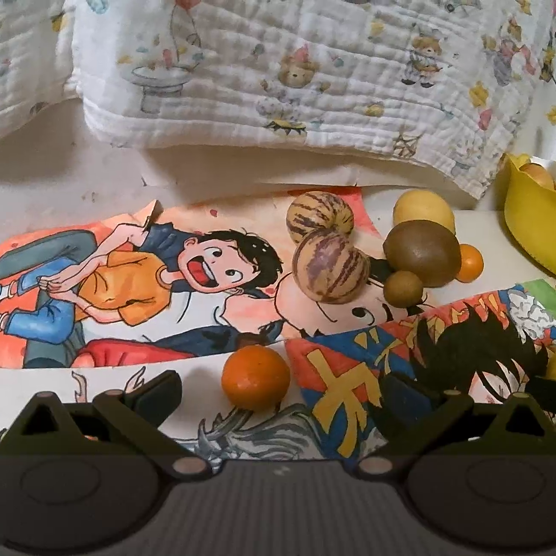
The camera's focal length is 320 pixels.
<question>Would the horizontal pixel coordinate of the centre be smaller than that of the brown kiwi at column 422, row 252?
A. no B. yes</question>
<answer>B.</answer>
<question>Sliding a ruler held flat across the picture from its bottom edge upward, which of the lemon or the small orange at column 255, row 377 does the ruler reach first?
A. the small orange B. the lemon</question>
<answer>A.</answer>
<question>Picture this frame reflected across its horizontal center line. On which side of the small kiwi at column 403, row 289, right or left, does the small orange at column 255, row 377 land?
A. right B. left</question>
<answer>B.</answer>
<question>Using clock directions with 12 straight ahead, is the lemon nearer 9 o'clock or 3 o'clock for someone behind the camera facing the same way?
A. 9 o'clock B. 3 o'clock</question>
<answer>B.</answer>
